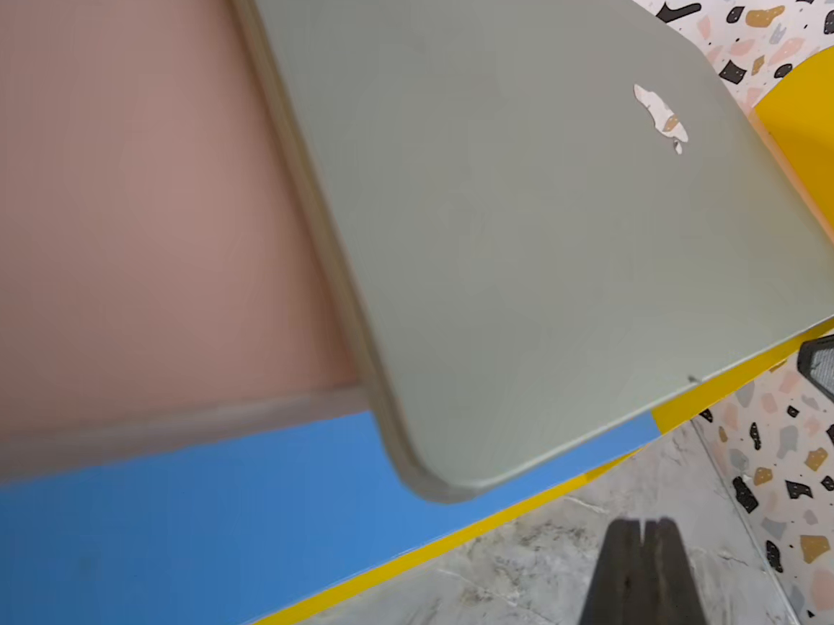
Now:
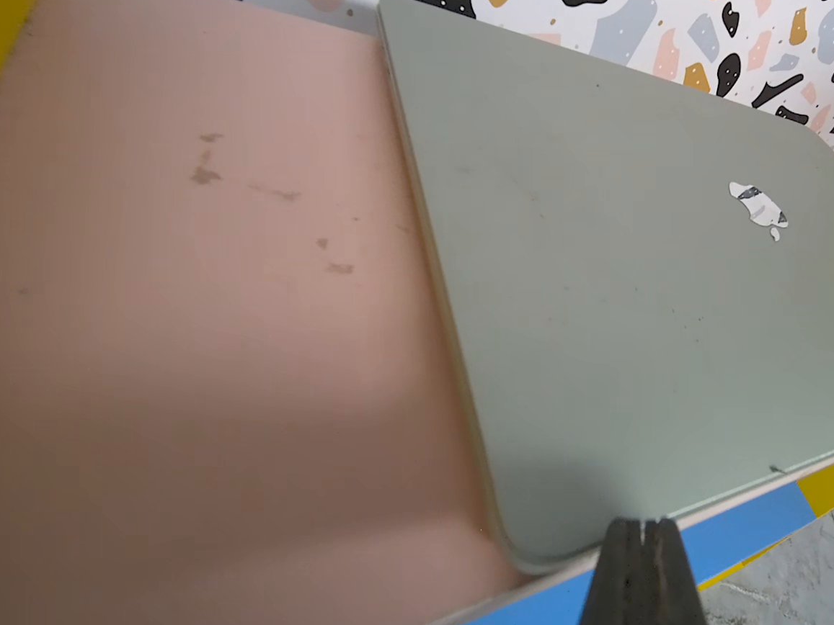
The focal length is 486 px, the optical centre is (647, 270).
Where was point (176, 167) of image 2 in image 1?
out of view
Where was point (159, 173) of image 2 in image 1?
out of view
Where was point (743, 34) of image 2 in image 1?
out of view
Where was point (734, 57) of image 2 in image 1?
out of view
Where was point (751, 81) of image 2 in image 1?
out of view
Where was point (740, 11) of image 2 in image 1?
out of view
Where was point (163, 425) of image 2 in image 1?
out of view
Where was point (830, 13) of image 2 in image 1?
out of view
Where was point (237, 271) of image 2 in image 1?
out of view
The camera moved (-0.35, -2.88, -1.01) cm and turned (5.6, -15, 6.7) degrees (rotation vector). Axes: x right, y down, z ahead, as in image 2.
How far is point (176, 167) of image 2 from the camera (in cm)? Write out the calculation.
In image 1: out of view, so can't triangulate
Estimated depth ~ 11.2 cm
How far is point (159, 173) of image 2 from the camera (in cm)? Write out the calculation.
In image 1: out of view, so can't triangulate
Estimated depth ~ 10.9 cm
